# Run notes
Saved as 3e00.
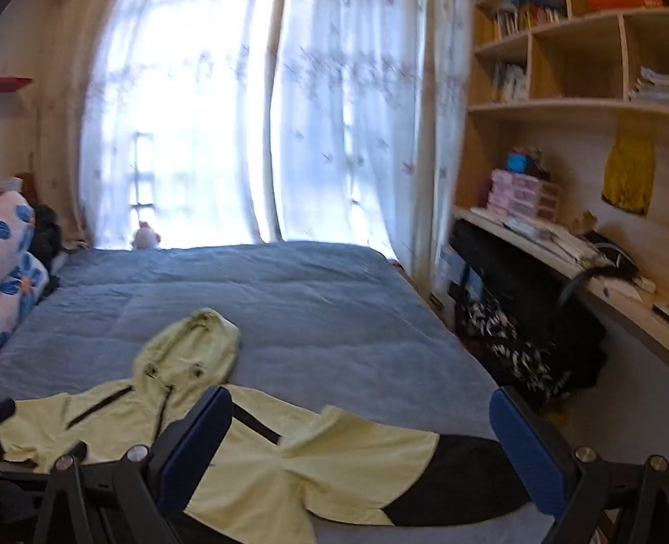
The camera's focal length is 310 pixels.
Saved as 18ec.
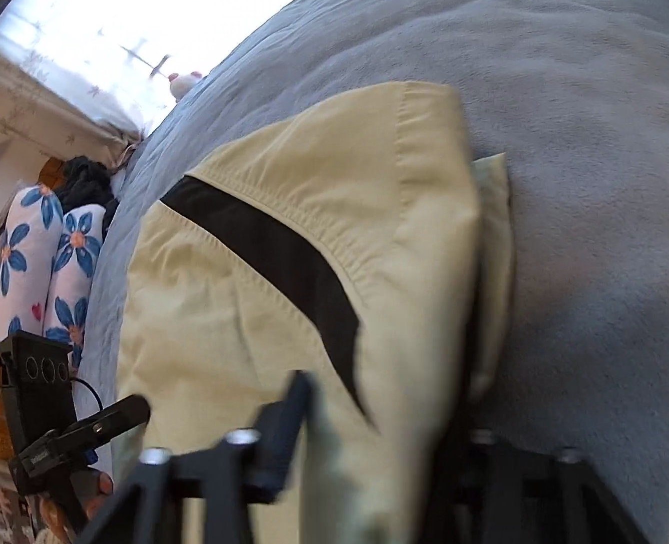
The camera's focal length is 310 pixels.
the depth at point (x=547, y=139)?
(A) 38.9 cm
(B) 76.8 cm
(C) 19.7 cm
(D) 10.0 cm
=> (D)
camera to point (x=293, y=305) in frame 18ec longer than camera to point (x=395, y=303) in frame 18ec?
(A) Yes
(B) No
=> (A)
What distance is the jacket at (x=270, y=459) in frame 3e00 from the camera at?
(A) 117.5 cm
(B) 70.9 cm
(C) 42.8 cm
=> (C)
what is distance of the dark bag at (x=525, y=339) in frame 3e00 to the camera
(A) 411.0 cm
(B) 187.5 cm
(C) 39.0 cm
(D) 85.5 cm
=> (D)
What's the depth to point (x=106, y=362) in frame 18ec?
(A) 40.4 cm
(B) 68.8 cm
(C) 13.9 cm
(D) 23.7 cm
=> (A)
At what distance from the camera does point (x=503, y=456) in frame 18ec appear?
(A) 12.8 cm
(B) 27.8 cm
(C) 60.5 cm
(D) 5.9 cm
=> (D)
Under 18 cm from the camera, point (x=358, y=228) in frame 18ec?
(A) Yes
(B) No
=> (A)
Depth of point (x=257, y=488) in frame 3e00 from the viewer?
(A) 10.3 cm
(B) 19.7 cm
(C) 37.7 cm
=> (C)
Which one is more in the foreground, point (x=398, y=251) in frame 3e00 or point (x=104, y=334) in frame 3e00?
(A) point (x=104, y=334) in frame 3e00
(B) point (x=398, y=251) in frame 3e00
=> (A)
